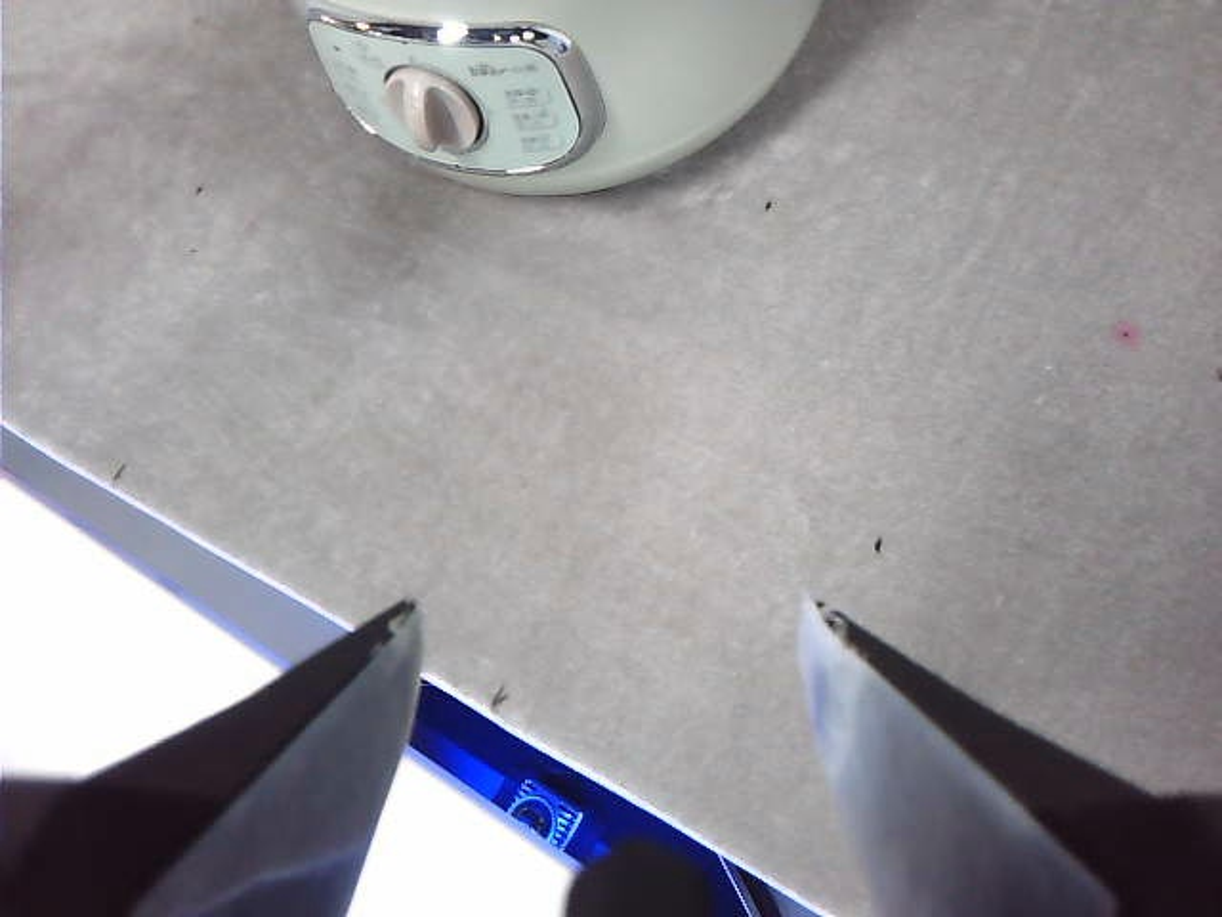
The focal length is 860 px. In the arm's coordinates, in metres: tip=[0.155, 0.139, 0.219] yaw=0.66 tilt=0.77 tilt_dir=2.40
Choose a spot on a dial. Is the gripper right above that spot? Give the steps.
Dial: pixel (424, 113)
Spot straight below the gripper: (711, 733)
Offset right in the picture: about -0.095 m
Offset up in the picture: about 0.218 m
Picture right, in the arm's axes = (cos(yaw), sin(yaw)) = (cos(0.66), sin(0.66)) = (0.790, 0.613)
Picture up, in the arm's axes = (-sin(yaw), cos(yaw)) = (-0.613, 0.790)
Move = offset right * picture right + offset up * picture up = -0.095 * (0.790, 0.613) + 0.218 * (-0.613, 0.790) = (-0.209, 0.114) m
New position = tip + move = (0.155, 0.139) + (-0.209, 0.114) = (-0.054, 0.253) m
Distance to move = sqrt((-0.209)^2 + 0.114^2) = 0.238 m
Lined up (within 0.02 m)? 0.238 >= 0.02, so no
